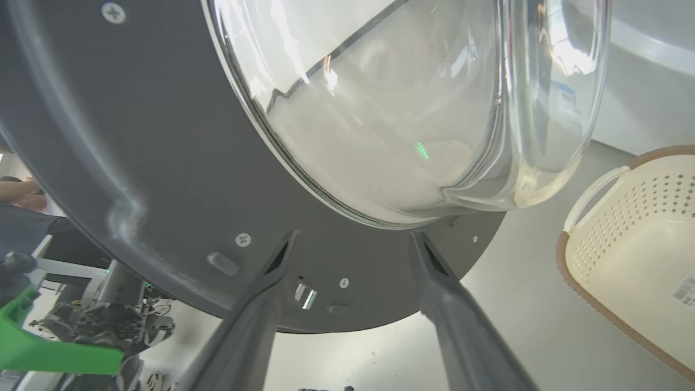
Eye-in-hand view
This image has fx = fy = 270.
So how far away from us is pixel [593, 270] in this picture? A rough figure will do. 31 cm.
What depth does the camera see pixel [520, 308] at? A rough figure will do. 46 cm.
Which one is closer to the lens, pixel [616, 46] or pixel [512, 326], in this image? Pixel [616, 46].
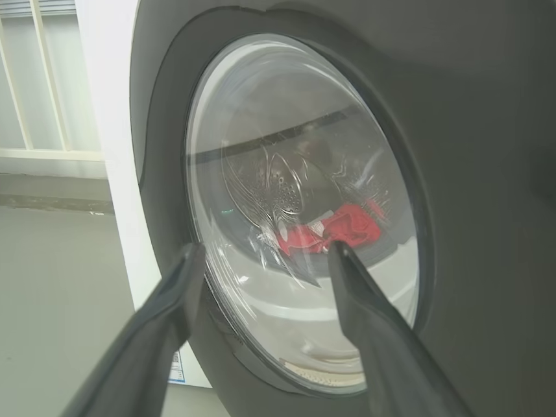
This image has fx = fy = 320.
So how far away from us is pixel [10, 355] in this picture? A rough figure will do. 68 cm.
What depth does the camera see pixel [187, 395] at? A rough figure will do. 63 cm.
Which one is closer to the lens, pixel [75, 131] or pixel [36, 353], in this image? Pixel [36, 353].
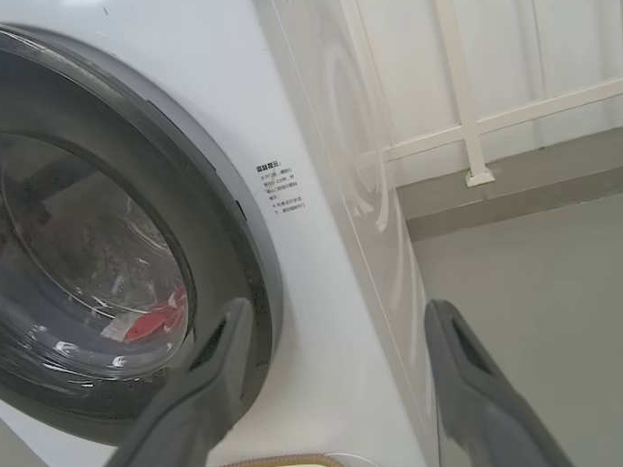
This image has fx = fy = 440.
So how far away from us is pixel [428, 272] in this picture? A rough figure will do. 104 cm.
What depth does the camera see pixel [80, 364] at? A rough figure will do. 56 cm.
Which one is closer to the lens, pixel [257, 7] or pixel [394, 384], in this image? Pixel [257, 7].
